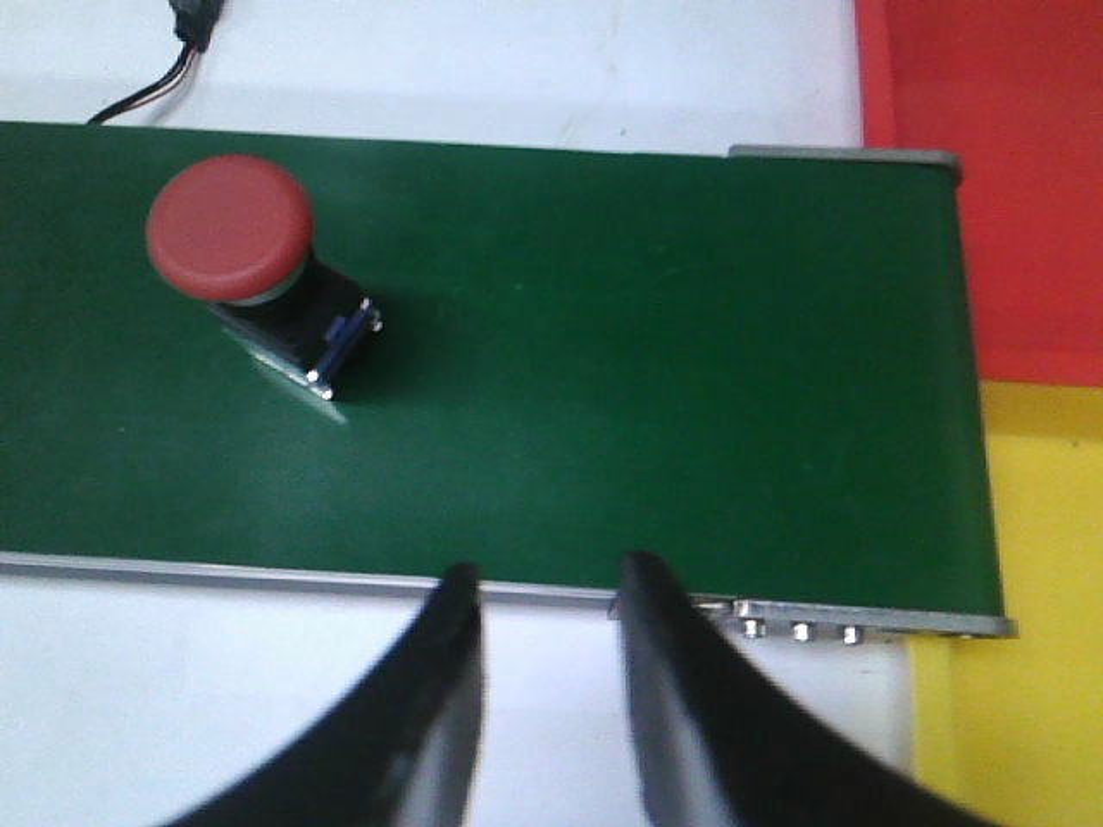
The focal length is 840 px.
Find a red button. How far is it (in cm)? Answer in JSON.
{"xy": [231, 223], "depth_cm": 19.1}
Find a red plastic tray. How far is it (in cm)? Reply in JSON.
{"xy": [993, 81], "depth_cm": 37.0}
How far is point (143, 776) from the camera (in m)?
0.287
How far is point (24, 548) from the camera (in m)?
0.245
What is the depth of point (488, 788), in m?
0.283
